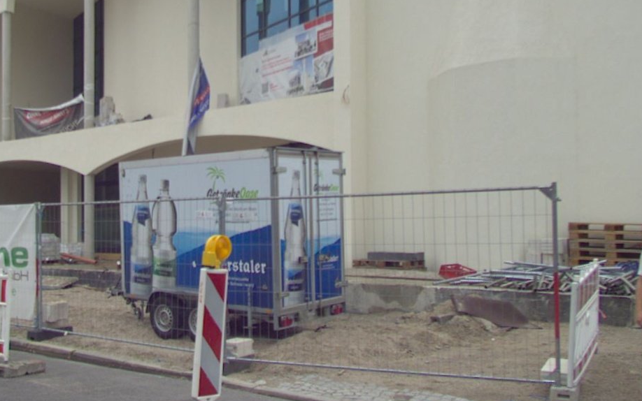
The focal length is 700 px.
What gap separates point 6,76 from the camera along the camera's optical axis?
21957mm

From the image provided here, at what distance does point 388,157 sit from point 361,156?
1.80 ft

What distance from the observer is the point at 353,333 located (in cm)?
977

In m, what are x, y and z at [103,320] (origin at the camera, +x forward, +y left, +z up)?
(11.59, 3.73, -2.03)

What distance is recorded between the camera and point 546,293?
11.1 m

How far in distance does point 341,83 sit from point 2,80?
17672 millimetres

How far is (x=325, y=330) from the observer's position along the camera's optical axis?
33.4 feet

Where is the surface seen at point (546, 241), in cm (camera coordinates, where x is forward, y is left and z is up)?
(1287, -371, -68)

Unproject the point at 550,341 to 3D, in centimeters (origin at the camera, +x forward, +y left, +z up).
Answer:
(964, -282, -175)

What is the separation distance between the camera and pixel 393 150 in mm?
15467

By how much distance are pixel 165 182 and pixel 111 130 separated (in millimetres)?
9926

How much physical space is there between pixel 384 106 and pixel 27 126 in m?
12.3

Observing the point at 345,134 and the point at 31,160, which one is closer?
the point at 345,134

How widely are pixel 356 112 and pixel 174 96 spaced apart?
7.00m

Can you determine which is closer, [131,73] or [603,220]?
[603,220]

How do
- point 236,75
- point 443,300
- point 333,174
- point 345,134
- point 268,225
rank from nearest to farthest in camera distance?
1. point 268,225
2. point 333,174
3. point 443,300
4. point 345,134
5. point 236,75

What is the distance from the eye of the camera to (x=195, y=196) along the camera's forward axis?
980cm

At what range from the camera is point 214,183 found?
9.57 m

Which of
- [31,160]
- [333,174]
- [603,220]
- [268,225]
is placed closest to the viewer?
[268,225]

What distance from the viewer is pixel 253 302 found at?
30.3ft

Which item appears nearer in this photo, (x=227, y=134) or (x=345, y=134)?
(x=345, y=134)

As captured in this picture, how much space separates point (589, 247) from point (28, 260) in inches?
368

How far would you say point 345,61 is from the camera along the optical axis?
15214 mm
